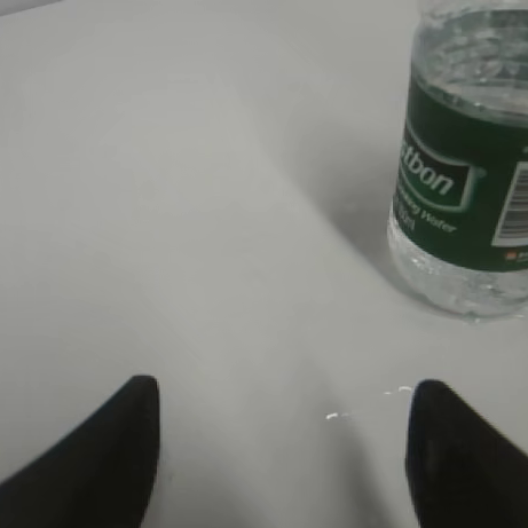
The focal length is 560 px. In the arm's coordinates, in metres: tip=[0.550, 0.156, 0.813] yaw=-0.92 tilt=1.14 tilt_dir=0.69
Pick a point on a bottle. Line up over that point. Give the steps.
Bottle: pixel (496, 171)
Spot straight below the gripper: (299, 494)
Error right in the image ≈ 0.054 m
Error up in the image ≈ 0.054 m
Image right, in the arm's axes = (cos(yaw), sin(yaw)) = (cos(-0.92), sin(-0.92)) = (0.606, -0.796)
Image up, in the arm's axes = (-sin(yaw), cos(yaw)) = (0.796, 0.606)
Move = error right * image right + error up * image up = 0.054 * (0.606, -0.796) + 0.054 * (0.796, 0.606) = (0.076, -0.010) m
Target = tip + move = (0.550, 0.156) + (0.076, -0.010) = (0.626, 0.146) m
Distance to move = sqrt(0.076^2 + (-0.010)^2) = 0.077 m
Lined up before the move (within 0.02 m)? 0.077 >= 0.02, so no
